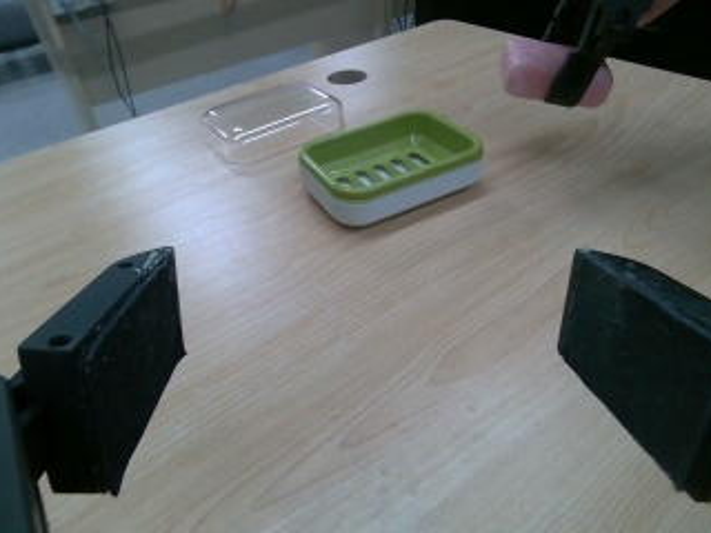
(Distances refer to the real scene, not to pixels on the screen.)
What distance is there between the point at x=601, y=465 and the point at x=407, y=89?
~43.5 centimeters
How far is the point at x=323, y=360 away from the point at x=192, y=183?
Best guess: 23.8 centimeters.
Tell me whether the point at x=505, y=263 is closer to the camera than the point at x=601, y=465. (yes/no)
no
